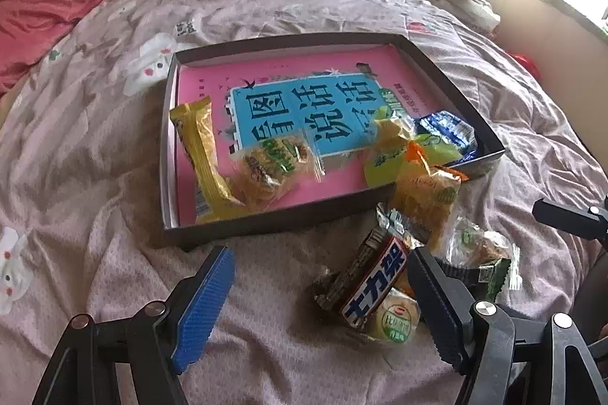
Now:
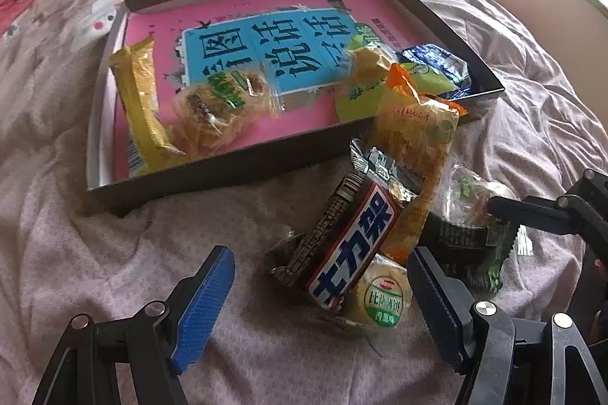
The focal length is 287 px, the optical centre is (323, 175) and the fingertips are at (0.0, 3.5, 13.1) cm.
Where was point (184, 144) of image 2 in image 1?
[243, 196]
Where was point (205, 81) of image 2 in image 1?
[259, 145]
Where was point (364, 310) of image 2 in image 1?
[382, 329]
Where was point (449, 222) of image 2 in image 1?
[450, 264]
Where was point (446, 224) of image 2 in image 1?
[446, 265]
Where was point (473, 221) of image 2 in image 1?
[472, 263]
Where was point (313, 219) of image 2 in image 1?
[346, 261]
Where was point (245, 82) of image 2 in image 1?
[293, 150]
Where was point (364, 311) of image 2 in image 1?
[381, 330]
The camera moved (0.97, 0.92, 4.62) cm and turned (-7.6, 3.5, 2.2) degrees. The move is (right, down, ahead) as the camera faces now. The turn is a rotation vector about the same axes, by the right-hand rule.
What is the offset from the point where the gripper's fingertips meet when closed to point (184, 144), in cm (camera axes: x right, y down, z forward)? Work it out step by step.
In image 1: (243, 196)
Lens distortion: too large to triangulate
Depth ≈ 14.4 cm
Right of the camera ≈ -7.6 cm
Down from the camera ≈ -1.7 cm
From the fingertips = (right, down, depth) - fingertips = (-7.6, -1.7, 14.4) - (0.0, 3.5, 13.1) = (-7.6, -5.2, 1.3) cm
Would closing now pinch that exact spot? no
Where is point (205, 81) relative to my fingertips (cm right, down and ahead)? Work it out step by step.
In image 1: (259, 145)
Lens distortion: too large to triangulate
Depth ≈ 15.6 cm
Right of the camera ≈ -7.1 cm
Down from the camera ≈ -5.6 cm
From the fingertips = (right, down, depth) - fingertips = (-7.1, -5.6, 15.6) - (0.0, 3.5, 13.1) = (-7.1, -9.1, 2.5) cm
Would closing now pinch that exact spot? no
